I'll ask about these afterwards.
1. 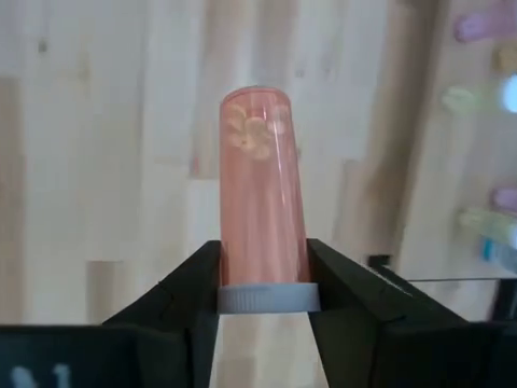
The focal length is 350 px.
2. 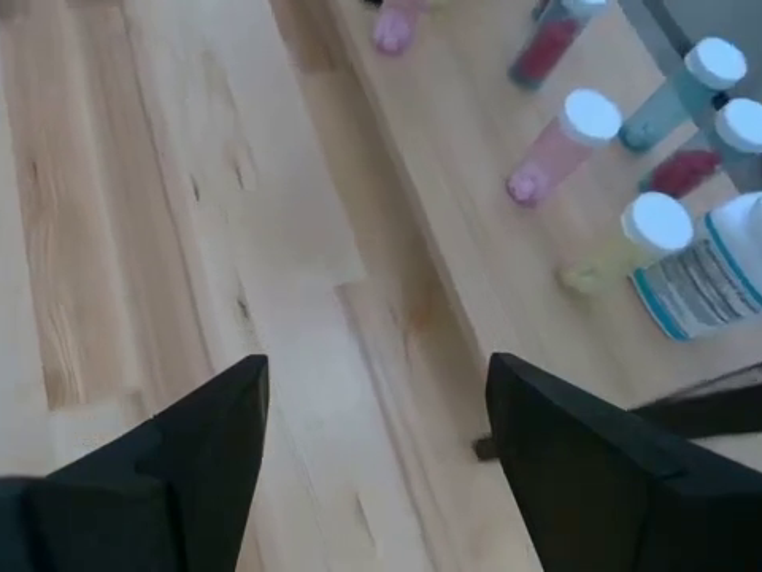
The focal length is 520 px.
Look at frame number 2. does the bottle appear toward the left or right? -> right
